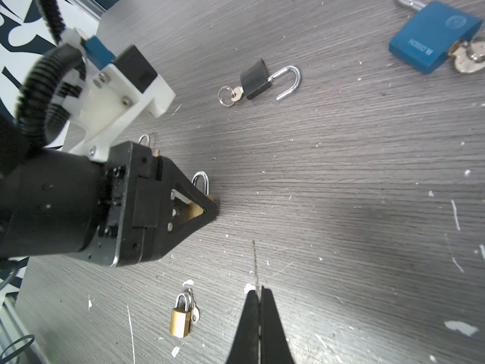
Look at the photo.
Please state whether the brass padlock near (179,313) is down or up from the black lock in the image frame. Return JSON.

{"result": "down"}

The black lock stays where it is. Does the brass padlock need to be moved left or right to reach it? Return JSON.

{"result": "right"}

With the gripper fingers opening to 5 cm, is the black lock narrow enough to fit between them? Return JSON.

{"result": true}

